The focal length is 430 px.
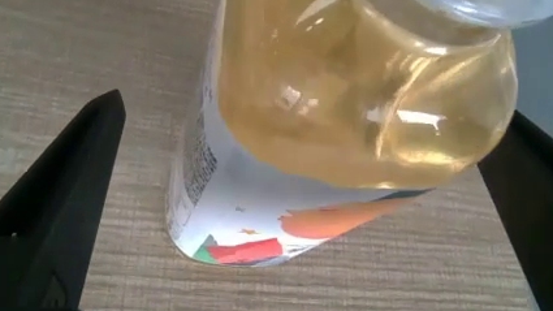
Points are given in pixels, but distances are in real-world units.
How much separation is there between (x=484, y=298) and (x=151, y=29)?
0.230m

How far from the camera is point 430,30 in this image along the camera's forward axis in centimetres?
6.7

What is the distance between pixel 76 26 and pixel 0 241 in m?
0.171

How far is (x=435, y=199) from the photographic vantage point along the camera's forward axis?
247 mm

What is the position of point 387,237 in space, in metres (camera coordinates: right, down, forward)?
(0.058, 0.042, 0.228)

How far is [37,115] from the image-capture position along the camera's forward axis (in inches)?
7.45

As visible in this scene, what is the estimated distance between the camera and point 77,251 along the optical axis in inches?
3.43

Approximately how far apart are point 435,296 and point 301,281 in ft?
0.241

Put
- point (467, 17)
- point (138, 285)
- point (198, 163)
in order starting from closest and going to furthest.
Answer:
point (467, 17) < point (198, 163) < point (138, 285)

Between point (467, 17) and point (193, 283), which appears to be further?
point (193, 283)

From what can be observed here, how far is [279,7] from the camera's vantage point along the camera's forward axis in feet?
0.243

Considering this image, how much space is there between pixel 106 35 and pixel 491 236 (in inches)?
9.48

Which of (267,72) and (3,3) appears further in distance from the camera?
(3,3)

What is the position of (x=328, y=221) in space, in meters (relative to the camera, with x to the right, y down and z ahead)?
(0.013, 0.017, 0.109)

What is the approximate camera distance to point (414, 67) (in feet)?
0.233

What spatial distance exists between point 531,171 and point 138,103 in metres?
0.172

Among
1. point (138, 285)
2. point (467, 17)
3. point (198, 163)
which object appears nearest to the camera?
point (467, 17)

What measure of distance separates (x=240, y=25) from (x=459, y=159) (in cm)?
4.8

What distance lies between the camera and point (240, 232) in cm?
12.5

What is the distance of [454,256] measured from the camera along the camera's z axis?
0.778 feet

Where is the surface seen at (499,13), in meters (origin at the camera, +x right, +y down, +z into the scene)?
(0.032, -0.020, 0.061)

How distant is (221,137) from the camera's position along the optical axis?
0.294ft

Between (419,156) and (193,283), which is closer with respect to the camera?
(419,156)
